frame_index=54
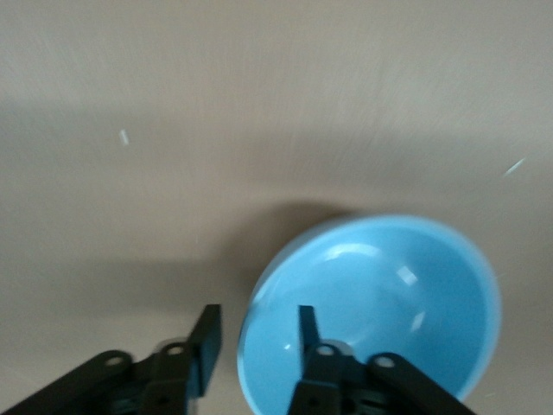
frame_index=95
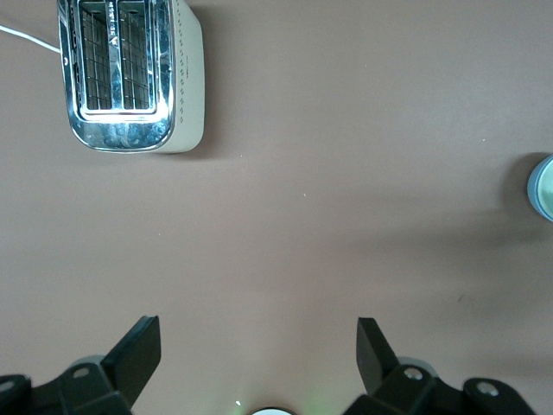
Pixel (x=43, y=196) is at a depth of 66.8 cm.
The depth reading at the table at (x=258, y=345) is 70.1 cm.
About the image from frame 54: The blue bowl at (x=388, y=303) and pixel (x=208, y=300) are 10.8 cm apart.
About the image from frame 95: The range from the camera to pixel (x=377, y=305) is 67.4 cm.
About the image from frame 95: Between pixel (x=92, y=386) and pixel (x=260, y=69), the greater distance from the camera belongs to pixel (x=260, y=69).
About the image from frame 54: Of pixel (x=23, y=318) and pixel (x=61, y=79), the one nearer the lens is pixel (x=61, y=79).
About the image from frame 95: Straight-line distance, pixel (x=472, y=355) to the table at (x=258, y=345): 44.3 cm.
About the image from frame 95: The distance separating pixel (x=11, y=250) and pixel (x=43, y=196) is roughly 14.3 cm.
